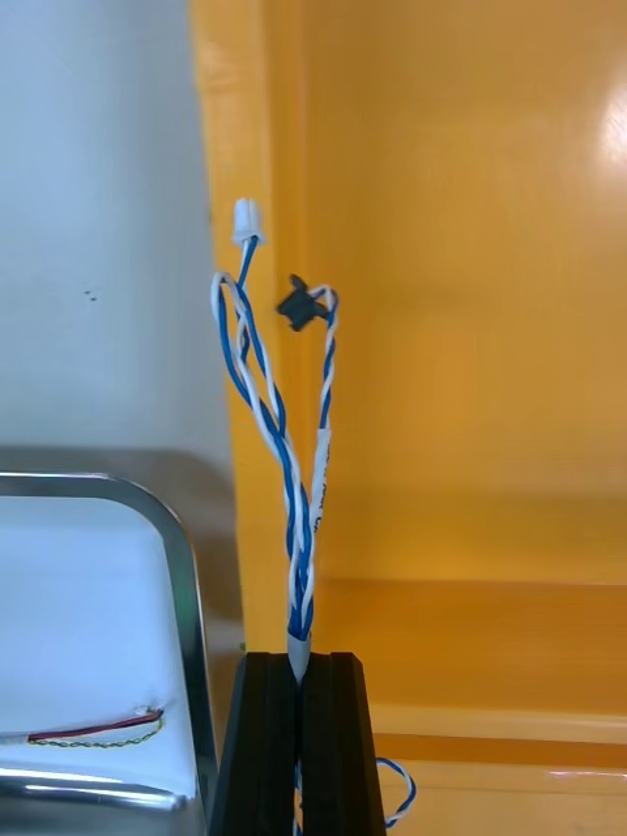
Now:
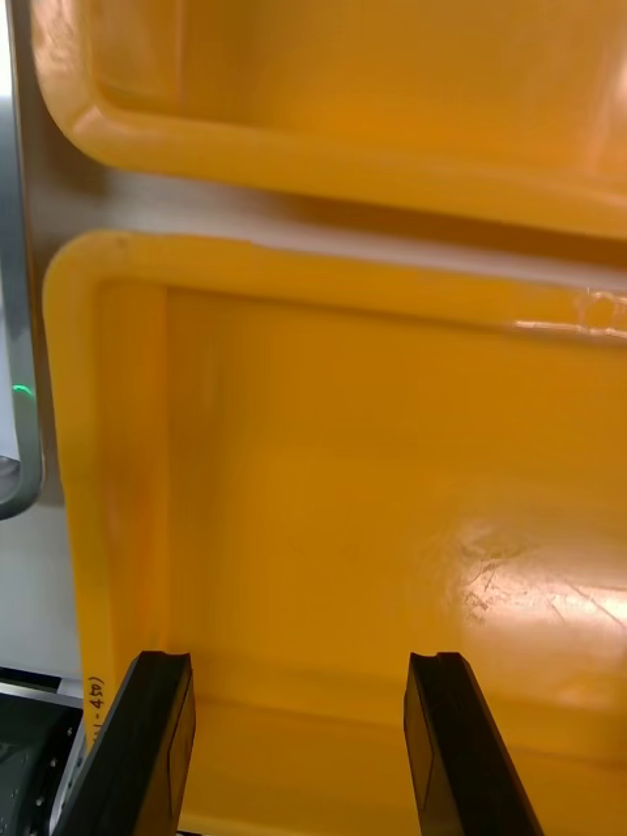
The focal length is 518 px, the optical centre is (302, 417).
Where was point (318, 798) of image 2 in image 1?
out of view
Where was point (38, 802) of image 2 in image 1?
out of view
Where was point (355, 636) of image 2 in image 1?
out of view
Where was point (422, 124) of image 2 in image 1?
[513, 568]
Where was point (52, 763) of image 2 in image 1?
out of view
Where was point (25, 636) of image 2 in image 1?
out of view
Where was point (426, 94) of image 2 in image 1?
[515, 550]
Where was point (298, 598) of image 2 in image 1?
out of view
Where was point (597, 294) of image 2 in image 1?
out of view
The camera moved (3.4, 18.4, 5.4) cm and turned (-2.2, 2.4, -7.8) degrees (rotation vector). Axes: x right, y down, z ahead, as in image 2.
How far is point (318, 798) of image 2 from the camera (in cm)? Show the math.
In image 1: out of view, so can't triangulate
Depth by eye ≈ 28.1 cm
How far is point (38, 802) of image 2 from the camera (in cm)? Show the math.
In image 1: out of view, so can't triangulate
Depth by eye ≈ 53.3 cm
